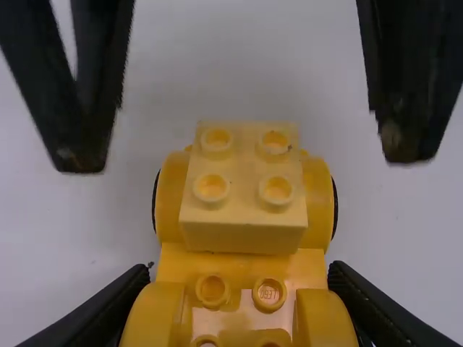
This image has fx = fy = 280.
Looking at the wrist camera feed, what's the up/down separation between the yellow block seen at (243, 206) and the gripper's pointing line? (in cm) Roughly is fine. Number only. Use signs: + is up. 3
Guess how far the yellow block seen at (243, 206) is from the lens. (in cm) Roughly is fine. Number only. 7
